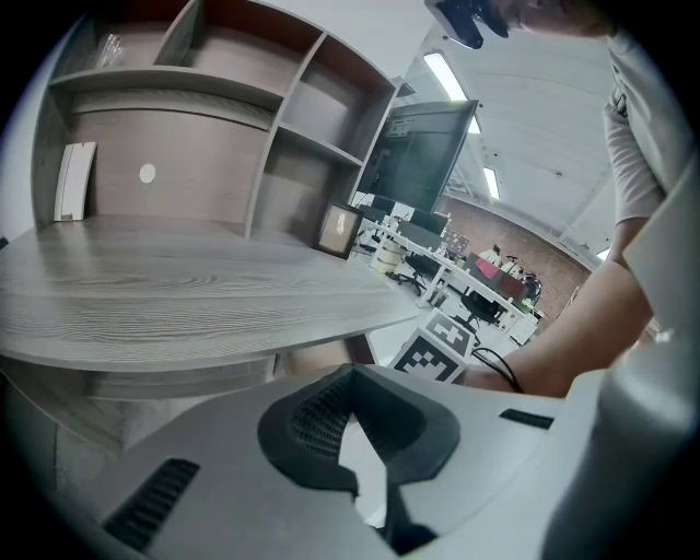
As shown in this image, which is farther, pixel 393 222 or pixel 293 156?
pixel 393 222

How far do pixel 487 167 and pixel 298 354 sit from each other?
366.0cm

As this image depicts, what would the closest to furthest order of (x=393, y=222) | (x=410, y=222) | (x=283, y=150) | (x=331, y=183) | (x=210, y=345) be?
(x=210, y=345)
(x=283, y=150)
(x=331, y=183)
(x=410, y=222)
(x=393, y=222)

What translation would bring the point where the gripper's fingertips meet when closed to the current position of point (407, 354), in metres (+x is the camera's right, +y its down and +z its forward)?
(0.055, 0.027, 0.054)

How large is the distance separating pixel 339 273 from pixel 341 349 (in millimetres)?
177

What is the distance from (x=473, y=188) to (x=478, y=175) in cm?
63.1

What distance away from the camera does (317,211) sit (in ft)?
1.832

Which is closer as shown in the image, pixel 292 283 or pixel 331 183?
pixel 292 283

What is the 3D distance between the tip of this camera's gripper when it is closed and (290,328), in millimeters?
108

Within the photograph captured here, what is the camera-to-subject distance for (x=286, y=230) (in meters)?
0.532

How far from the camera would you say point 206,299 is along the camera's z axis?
6.39 inches

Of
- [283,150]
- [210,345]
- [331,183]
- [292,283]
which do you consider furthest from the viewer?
[331,183]

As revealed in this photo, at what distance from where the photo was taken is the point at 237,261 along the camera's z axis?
259 mm

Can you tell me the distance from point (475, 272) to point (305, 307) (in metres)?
2.176

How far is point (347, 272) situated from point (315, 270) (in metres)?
0.089

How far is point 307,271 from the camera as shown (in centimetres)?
33.1

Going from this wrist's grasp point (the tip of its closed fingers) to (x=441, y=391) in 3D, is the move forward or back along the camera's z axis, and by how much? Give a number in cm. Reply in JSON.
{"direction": "back", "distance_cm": 4.6}

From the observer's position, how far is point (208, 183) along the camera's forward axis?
1.065 ft

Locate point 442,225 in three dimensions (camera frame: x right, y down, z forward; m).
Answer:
(1.332, -0.794, 2.116)

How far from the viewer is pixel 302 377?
8.9 centimetres

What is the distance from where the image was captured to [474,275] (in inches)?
67.84

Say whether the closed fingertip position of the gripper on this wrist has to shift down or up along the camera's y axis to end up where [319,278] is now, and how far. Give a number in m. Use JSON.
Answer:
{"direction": "up", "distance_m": 0.059}

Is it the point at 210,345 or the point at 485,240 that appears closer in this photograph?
the point at 210,345

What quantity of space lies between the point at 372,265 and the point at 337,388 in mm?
3215

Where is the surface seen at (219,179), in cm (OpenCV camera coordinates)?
(-35.6, -27.7, 33.7)

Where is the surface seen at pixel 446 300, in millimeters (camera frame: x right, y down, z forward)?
(2092, 416, 3231)

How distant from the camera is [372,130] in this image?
1.253ft
